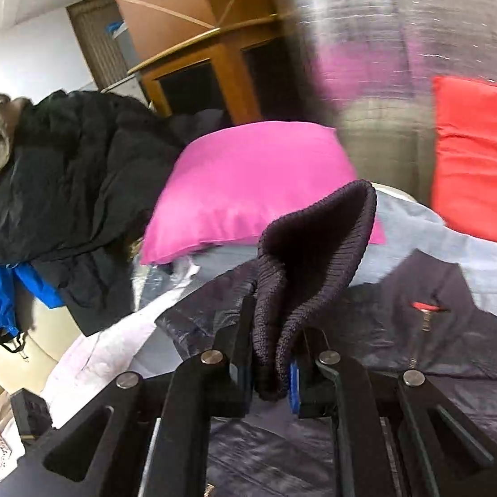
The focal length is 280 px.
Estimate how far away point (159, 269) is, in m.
0.573
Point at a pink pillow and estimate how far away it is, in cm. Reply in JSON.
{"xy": [244, 176], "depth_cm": 43.1}
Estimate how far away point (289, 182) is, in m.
0.423
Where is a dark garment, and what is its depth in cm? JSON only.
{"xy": [471, 348], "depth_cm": 27.8}
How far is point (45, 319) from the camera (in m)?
0.476
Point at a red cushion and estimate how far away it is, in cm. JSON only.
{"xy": [491, 198], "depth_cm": 41.6}
